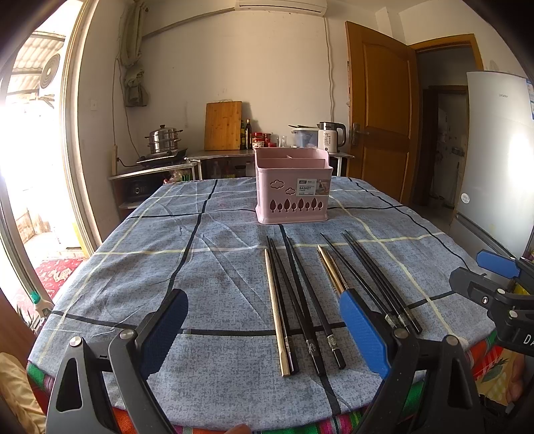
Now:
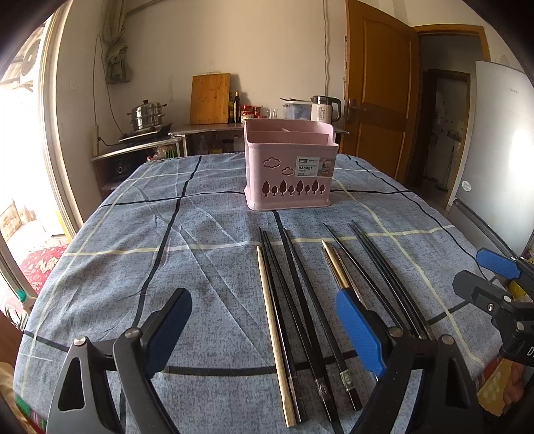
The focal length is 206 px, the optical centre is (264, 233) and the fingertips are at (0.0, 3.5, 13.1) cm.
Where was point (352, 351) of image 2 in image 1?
[339, 323]
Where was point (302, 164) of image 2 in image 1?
[302, 185]
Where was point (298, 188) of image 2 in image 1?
[300, 205]
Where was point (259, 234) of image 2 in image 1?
[267, 241]
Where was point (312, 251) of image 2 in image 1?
[309, 253]
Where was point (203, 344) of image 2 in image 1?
[220, 314]
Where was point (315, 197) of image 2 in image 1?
[315, 213]
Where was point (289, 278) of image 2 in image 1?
[289, 271]
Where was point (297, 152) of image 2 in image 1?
[298, 175]
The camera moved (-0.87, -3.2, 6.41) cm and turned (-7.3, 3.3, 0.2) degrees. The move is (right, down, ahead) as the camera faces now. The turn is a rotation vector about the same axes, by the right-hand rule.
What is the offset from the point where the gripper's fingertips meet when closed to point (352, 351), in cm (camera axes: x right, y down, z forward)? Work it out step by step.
Match in image 1: (339, 323)
Lens distortion: too large to triangulate
Depth ≈ 14.4 cm
Right of the camera ≈ 7.6 cm
Down from the camera ≈ 10.1 cm
Offset = (right, down, depth) − fingertips = (7.6, 10.1, 14.4) − (0.0, 3.5, 13.1) = (7.6, 6.6, 1.3) cm
Between the fingers? no
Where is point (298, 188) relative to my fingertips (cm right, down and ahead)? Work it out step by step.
Match in image 1: (300, 205)
Lens distortion: small
Corrected for the turn = (300, 205) rotated by (7.3, -3.3, -0.2) degrees = (288, 178)
Parallax in x = 288 − 298 = -10 px
Pixels from centre = 288 − 264 = 24 px
Depth = (focal length × move right − pixels from centre × move ahead) ÷ parallax = (206 × (-0.87) − 24 × 6.41) ÷ (-10) = (-179.22 − 153.84) ÷ (-10) = -333.06 ÷ (-10) = 33.3 cm
Right of the camera ≈ 5.7 cm
Down from the camera ≈ -7.5 cm
Offset = (right, down, depth) − fingertips = (5.7, -7.5, 33.3) − (0.0, 3.5, 13.1) = (5.7, -11.0, 20.2) cm
Between the fingers? no
